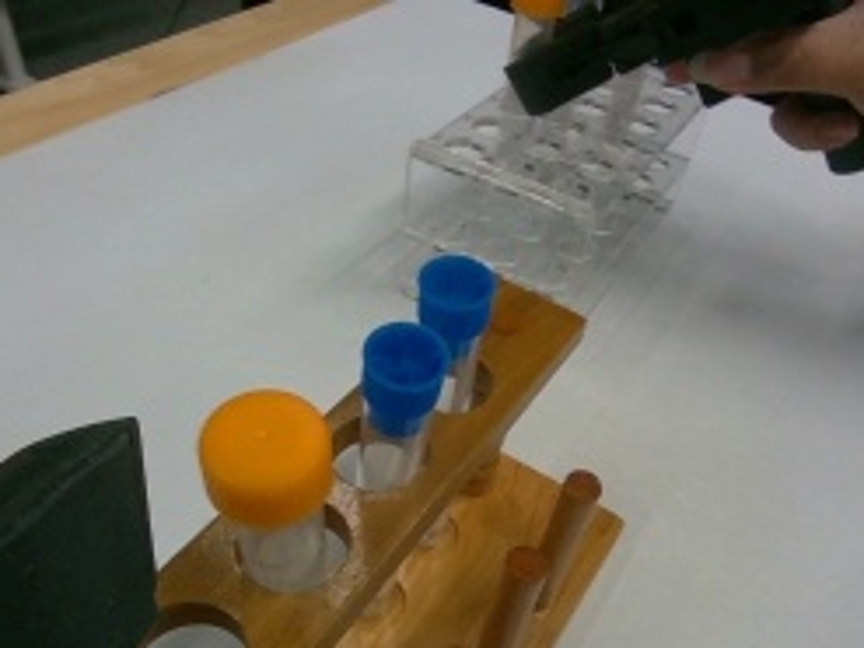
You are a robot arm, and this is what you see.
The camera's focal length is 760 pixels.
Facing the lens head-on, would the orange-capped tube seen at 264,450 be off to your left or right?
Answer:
Right
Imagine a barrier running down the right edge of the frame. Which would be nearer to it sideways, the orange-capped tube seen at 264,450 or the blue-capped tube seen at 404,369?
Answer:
The blue-capped tube
